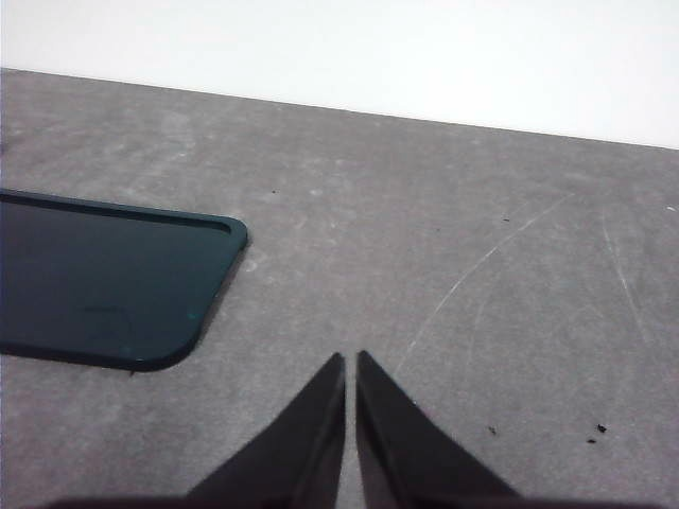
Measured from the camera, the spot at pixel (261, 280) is 343 millimetres away.
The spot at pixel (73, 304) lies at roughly 298 millimetres from the camera.
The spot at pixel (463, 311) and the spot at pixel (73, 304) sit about 254 millimetres from each other.
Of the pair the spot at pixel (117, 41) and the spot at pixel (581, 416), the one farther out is the spot at pixel (117, 41).
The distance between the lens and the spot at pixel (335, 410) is 97 millimetres.
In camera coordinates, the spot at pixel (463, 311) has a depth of 337 millimetres.
